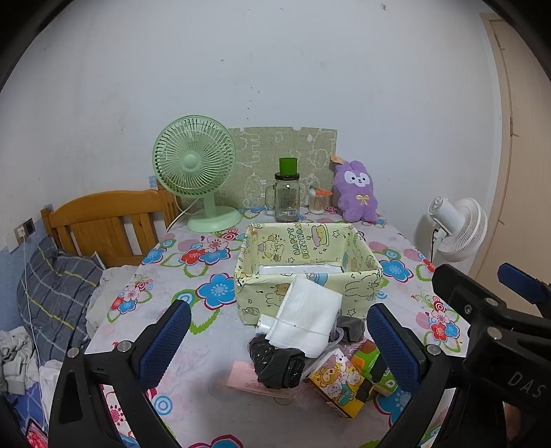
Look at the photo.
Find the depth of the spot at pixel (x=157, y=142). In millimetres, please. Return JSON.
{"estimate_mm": 417}
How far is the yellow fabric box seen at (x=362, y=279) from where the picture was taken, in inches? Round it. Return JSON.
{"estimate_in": 10}
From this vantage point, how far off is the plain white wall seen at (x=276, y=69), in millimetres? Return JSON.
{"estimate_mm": 525}
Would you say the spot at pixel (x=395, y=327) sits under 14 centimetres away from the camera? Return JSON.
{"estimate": true}
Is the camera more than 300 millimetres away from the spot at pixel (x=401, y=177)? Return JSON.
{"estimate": true}
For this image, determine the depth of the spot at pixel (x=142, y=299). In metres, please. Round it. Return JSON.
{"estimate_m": 0.34}
